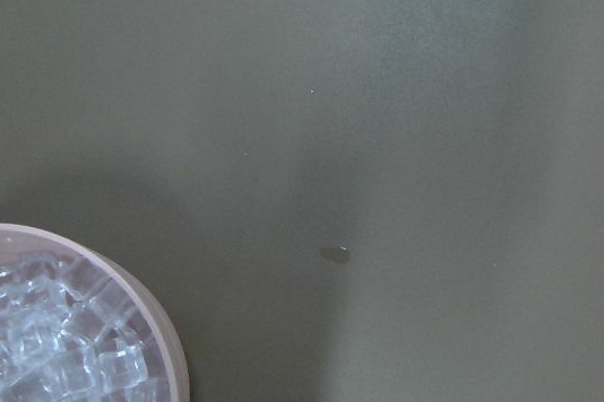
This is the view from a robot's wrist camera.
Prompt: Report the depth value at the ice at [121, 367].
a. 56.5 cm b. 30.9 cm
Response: b

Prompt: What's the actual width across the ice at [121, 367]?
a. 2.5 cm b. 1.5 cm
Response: a

